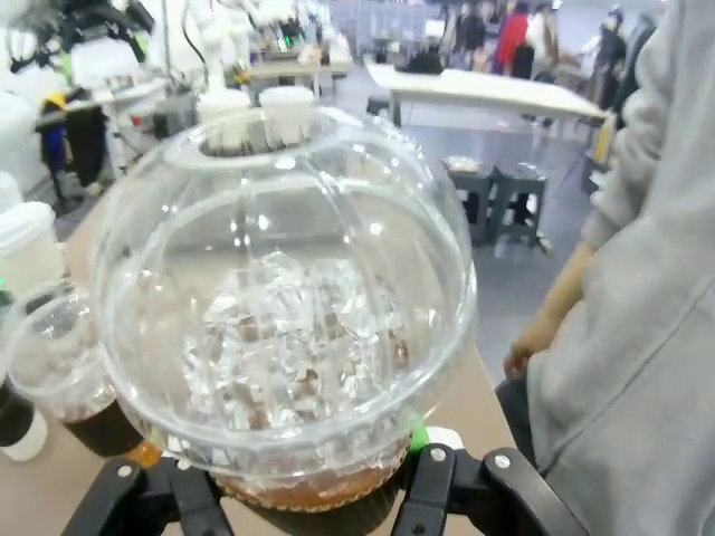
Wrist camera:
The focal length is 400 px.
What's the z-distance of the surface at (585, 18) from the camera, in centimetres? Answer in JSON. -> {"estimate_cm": 412.8}
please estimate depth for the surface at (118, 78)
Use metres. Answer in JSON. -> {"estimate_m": 1.820}
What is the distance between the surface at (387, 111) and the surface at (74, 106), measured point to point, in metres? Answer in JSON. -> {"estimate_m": 2.495}
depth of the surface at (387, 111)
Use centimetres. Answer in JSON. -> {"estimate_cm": 333.2}
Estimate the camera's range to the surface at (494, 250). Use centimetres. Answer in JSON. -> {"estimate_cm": 220.1}
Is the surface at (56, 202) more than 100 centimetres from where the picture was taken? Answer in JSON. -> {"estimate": true}
